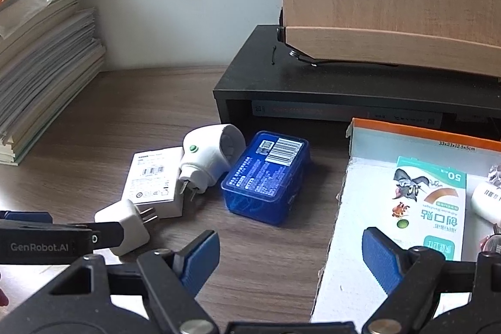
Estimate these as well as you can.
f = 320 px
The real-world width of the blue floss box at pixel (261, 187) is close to 2.6 inches.
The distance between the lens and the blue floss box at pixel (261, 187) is 11.0 inches.
